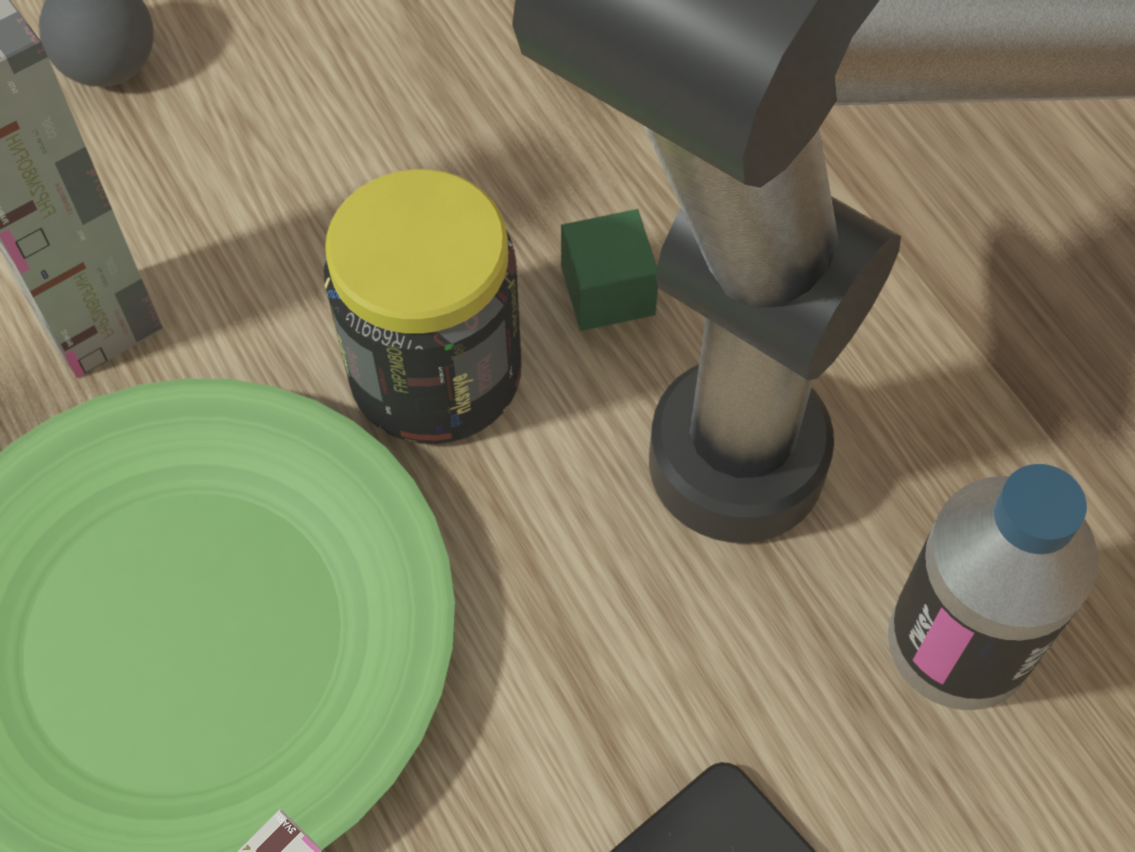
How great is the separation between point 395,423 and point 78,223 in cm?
16.1

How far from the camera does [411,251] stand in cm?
66.1

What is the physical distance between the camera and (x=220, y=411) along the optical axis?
0.73m

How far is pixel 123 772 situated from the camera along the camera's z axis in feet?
2.19

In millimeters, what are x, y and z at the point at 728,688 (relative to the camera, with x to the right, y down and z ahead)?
(69, 112, 688)

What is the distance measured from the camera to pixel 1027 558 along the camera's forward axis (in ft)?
1.91

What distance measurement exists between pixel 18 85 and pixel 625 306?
291mm

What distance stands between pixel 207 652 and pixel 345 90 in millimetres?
315

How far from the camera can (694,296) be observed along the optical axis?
58.4 cm

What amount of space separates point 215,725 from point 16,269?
21.2cm

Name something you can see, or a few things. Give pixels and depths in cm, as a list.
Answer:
- ball (96, 39): 80.0 cm
- plate (210, 620): 69.9 cm

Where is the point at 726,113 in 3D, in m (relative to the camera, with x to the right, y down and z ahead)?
(0.036, -0.070, 0.362)

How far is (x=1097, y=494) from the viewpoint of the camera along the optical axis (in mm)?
730

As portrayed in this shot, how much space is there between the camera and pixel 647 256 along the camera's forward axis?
0.75m

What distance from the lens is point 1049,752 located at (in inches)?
26.56

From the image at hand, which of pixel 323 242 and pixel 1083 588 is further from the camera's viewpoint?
pixel 323 242

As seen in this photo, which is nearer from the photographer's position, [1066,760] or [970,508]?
[970,508]

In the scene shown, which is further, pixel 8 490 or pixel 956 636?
pixel 8 490
